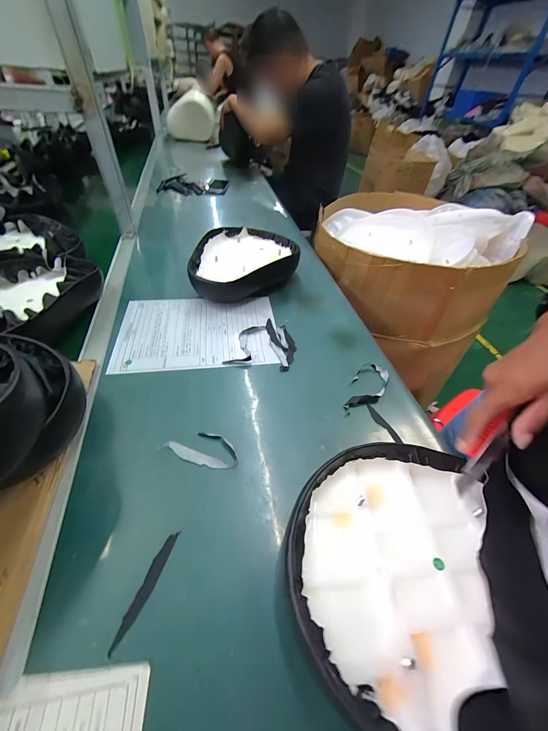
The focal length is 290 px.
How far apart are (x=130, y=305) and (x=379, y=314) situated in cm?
61.7

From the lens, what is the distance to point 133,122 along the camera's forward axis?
5.680 ft

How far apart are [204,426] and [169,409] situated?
0.06m

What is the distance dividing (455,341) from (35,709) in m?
1.04

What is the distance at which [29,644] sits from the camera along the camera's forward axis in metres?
0.25

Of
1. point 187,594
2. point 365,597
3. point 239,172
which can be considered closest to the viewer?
point 365,597

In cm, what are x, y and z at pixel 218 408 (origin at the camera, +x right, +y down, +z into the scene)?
(-8.3, 6.5, 43.0)

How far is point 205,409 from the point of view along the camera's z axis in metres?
0.43

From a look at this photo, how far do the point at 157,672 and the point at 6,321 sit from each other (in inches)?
19.98

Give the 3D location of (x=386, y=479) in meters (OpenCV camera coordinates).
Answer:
(0.121, 0.123, 0.311)

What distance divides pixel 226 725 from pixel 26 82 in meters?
1.07

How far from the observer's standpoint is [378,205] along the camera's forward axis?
1170 mm

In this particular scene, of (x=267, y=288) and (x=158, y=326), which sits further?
(x=267, y=288)

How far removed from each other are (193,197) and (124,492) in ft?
3.62

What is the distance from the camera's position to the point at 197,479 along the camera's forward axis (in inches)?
13.93

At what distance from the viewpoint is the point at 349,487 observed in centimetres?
30.7

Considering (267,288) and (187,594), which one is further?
(267,288)

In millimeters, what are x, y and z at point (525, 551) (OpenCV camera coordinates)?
(244, 180, 279)

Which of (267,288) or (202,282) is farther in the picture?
(267,288)

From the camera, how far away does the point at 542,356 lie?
10.53 inches

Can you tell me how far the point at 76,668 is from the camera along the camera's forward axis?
242mm

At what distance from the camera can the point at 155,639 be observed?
25.7 centimetres

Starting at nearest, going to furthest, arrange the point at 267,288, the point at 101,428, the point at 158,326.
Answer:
the point at 101,428
the point at 158,326
the point at 267,288
